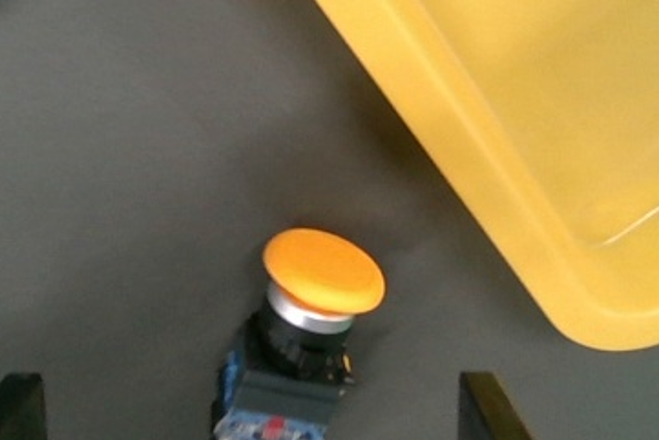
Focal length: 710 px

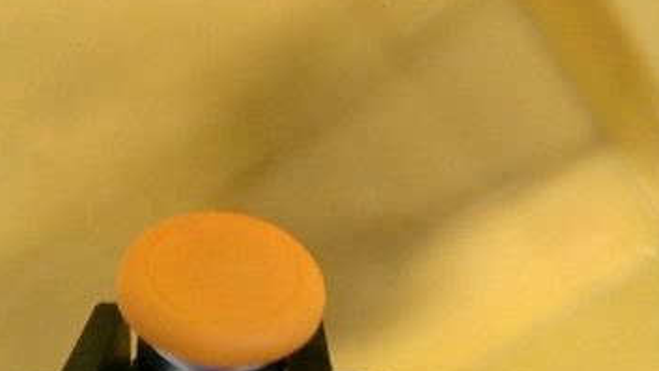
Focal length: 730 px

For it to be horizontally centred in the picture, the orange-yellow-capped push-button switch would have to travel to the right.
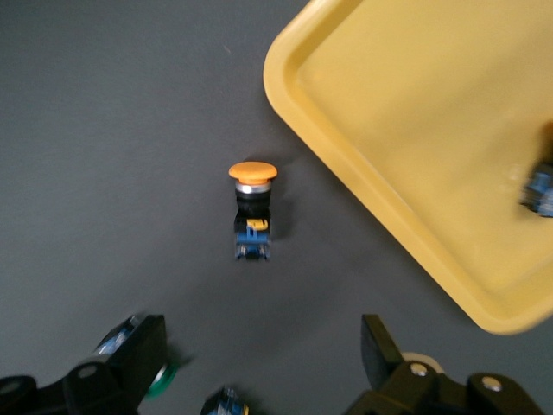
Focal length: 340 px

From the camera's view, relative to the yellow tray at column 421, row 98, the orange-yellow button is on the left.
